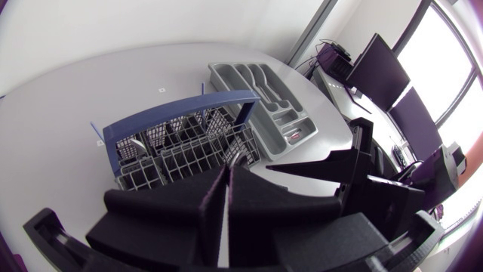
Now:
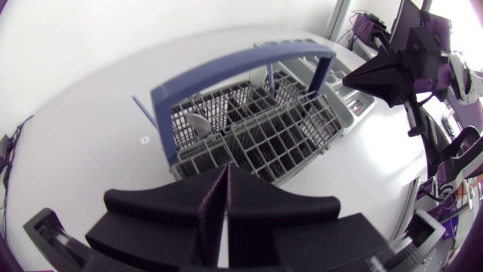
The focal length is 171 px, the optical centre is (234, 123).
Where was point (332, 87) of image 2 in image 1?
[272, 115]
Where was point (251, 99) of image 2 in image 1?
[183, 127]
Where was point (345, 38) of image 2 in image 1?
[307, 63]
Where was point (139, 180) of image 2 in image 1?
[92, 179]
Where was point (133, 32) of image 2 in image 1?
[104, 33]
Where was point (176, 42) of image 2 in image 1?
[140, 49]
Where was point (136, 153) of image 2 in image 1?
[91, 155]
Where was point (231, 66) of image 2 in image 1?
[157, 117]
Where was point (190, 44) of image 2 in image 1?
[152, 54]
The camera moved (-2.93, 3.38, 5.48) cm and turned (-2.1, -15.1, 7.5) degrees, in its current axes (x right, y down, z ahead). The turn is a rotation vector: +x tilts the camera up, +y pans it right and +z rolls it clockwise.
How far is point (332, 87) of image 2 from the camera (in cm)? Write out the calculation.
Match in image 1: (272, 115)
Lens distortion: too large to triangulate
Depth by eye ≈ 39.1 cm
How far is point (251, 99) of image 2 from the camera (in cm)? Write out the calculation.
Match in image 1: (183, 127)
Lens distortion: small
Without the rotation = (183, 127) rotated by (2.1, 15.1, -7.5) degrees = (230, 124)
Disparity in y = 124 − 99 = 25 px
Pixels from centre = 124 − 123 = 1 px
Depth = (focal length × move down − pixels from centre × move ahead) / disparity = (171 × 3.38 − 1 × 5.48) / 25 = (577.98 − 5.48) / 25 = 572.5 / 25 = 22.9 cm
